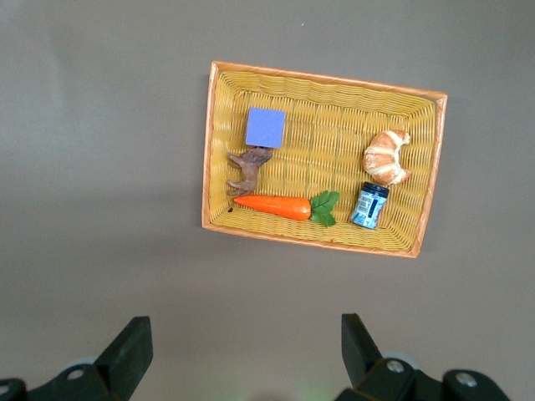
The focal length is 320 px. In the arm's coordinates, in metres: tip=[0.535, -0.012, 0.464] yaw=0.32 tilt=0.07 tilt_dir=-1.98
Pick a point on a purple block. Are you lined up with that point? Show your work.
Purple block: at (264, 123)
Spot straight below the gripper: (272, 192)
Offset right in the image ≈ -0.009 m
Offset up in the image ≈ 0.125 m
Image right, in the arm's axes = (cos(yaw), sin(yaw)) = (cos(0.32), sin(0.32)) = (0.949, 0.315)
Image up, in the arm's axes = (-sin(yaw), cos(yaw)) = (-0.315, 0.949)
Move = offset right · image right + offset up · image up = -0.009 · (0.949, 0.315) + 0.125 · (-0.315, 0.949) = (-0.048, 0.116) m
New position = tip + move = (0.535, -0.012) + (-0.048, 0.116) = (0.487, 0.104) m
Length of the move = √((-0.048)² + 0.116²) = 0.126 m
Lined up (within 0.02 m)? 0.126 ≥ 0.02, so no
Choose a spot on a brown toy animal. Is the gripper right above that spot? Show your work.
Brown toy animal: at (252, 160)
Spot straight below the gripper: (272, 192)
Offset right in the image ≈ -0.034 m
Offset up in the image ≈ 0.063 m
Image right, in the arm's axes = (cos(yaw), sin(yaw)) = (cos(0.32), sin(0.32)) = (0.949, 0.315)
Image up, in the arm's axes = (-sin(yaw), cos(yaw)) = (-0.315, 0.949)
Move = offset right · image right + offset up · image up = -0.034 · (0.949, 0.315) + 0.063 · (-0.315, 0.949) = (-0.052, 0.049) m
New position = tip + move = (0.535, -0.012) + (-0.052, 0.049) = (0.483, 0.037) m
Length of the move = √((-0.052)² + 0.049²) = 0.071 m
Lined up (within 0.02 m)? 0.071 ≥ 0.02, so no
